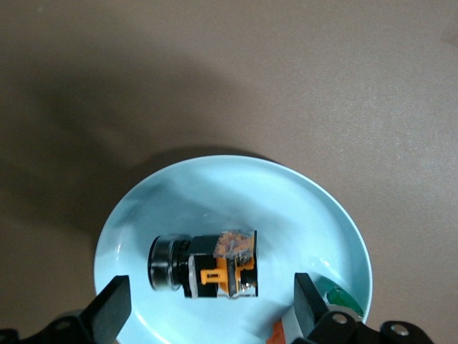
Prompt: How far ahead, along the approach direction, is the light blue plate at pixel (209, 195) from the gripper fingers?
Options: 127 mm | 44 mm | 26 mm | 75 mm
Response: 26 mm

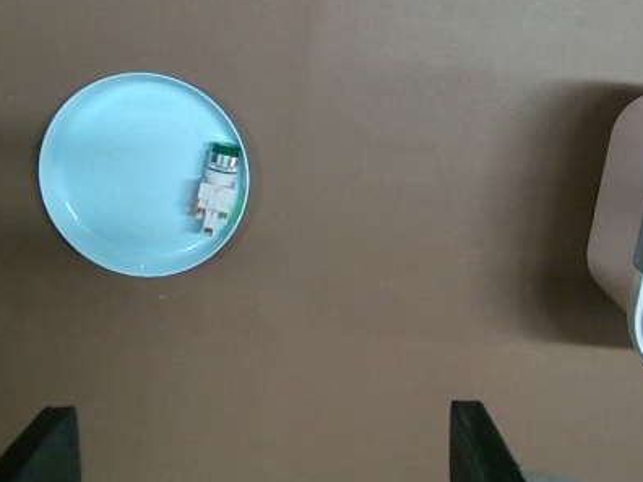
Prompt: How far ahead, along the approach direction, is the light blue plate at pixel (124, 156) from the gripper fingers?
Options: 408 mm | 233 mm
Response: 408 mm

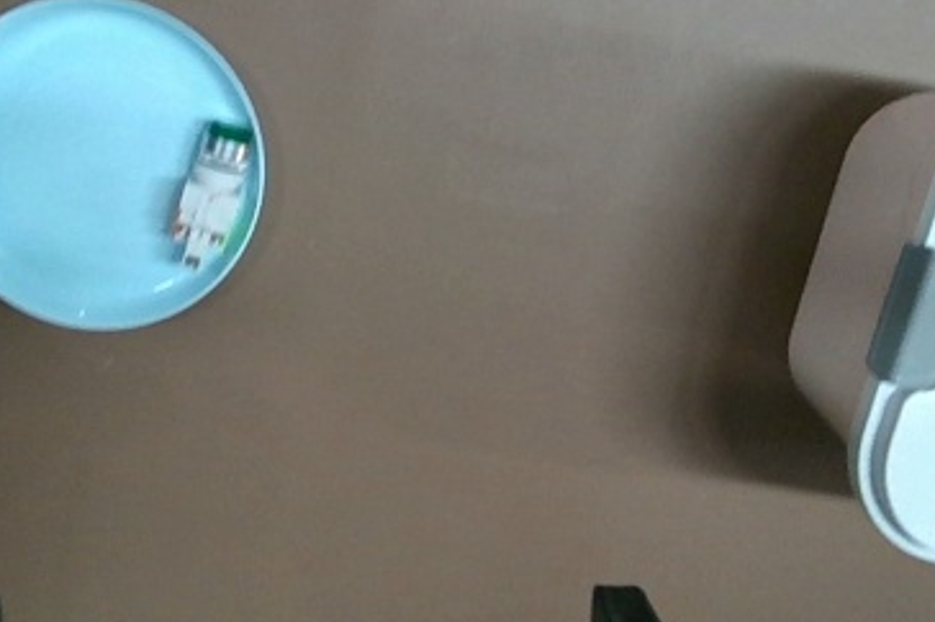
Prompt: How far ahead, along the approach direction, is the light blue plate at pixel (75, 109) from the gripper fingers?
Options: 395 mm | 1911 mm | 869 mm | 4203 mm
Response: 395 mm

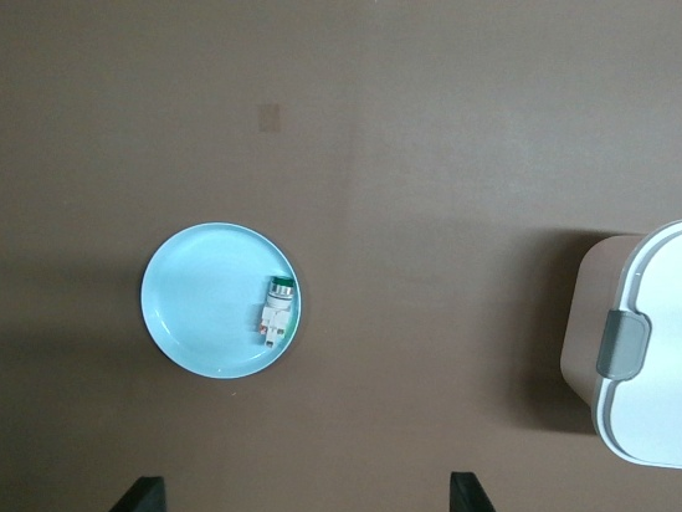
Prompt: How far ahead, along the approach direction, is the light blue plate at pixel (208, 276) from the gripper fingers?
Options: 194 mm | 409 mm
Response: 409 mm

